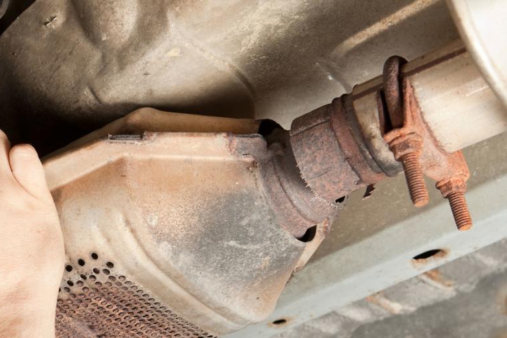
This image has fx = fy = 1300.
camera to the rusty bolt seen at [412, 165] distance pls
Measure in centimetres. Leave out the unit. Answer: 89.9
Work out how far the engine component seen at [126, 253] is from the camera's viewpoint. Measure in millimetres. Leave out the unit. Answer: 970
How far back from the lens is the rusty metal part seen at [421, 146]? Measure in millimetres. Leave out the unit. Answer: 902
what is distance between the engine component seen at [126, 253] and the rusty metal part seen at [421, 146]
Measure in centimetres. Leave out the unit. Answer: 22.5
